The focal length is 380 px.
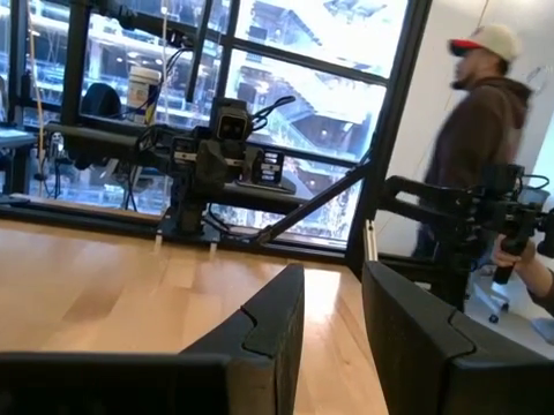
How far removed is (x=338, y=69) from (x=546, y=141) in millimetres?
1814

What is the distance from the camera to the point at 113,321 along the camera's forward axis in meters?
0.461

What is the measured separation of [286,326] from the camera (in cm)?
6.7

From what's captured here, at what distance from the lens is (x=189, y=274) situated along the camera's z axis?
2.076ft

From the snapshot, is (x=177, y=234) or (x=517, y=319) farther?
(x=517, y=319)

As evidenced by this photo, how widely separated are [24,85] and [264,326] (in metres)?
3.691

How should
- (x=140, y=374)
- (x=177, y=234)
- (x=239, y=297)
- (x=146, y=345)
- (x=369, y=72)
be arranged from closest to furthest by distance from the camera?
(x=140, y=374)
(x=146, y=345)
(x=239, y=297)
(x=177, y=234)
(x=369, y=72)

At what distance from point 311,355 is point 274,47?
10.452ft

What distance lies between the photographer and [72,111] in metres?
1.059

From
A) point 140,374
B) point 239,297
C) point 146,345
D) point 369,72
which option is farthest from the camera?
point 369,72

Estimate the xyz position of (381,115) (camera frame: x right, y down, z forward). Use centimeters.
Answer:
(21.9, -19.3, 77.7)

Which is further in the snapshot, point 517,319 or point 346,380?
point 517,319

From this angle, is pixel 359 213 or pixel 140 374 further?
pixel 359 213

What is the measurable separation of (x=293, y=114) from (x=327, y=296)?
9.574 feet

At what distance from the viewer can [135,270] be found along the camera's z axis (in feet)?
2.002

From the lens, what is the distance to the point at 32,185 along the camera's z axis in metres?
2.059

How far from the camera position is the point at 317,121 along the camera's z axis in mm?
3417

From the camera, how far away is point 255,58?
327.2 centimetres

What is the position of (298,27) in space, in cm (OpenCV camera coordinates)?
(18.4, -154.1, 318.2)

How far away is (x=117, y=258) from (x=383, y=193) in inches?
22.54

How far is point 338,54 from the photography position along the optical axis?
3243 millimetres

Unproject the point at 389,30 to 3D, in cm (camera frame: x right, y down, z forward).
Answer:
(97.3, -153.0, 319.0)

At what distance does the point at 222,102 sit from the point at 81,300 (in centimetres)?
36.4
